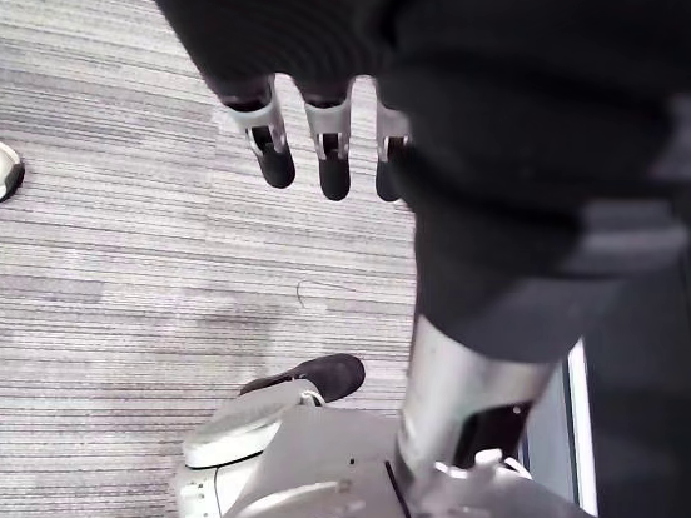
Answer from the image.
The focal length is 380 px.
Operator: depth check: point <450, 210> vs point <79, 243>, which is farther
Robot: point <79, 243>
Operator: Work out how far point <450, 210> is from point <215, 426>. (in cm) Say it as you would aloud.
Robot: twenty-eight centimetres
Operator: What distance separates point <155, 310> from the camera? (in cm) Say it as you would aloud.
Robot: fifty-five centimetres
Operator: i need the depth for point <45, 265>
(in cm) Say it as you would aloud.
Robot: fifty-four centimetres
Operator: Need to know the nearer one: point <215, 426> or point <394, 249>.
Robot: point <215, 426>
Operator: What is the depth value of point <89, 121>? (in cm) Say it as you would aloud.
Robot: sixty centimetres
Operator: How distant is point <45, 265> from point <394, 249>? (in cm) Say it as you would aloud.
Robot: forty-nine centimetres
